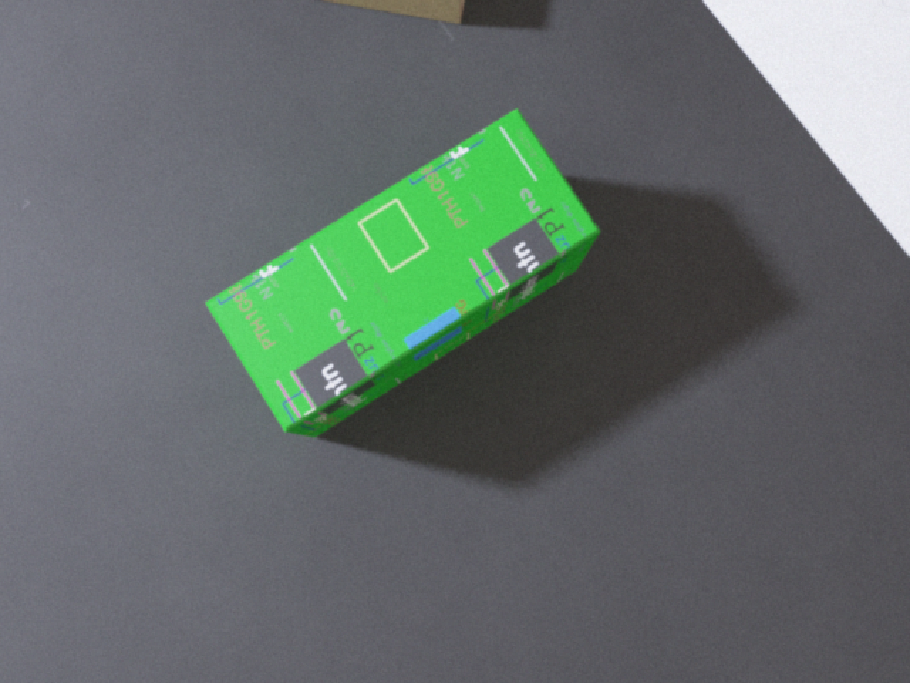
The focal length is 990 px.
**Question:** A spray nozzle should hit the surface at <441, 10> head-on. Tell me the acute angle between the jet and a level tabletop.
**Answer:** roughly 0 degrees

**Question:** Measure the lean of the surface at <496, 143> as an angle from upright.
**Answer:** roughly 90 degrees

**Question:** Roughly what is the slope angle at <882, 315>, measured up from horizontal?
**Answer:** roughly 0 degrees

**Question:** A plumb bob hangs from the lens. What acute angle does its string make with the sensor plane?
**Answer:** roughly 83 degrees

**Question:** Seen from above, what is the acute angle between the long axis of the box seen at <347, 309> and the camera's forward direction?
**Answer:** roughly 57 degrees

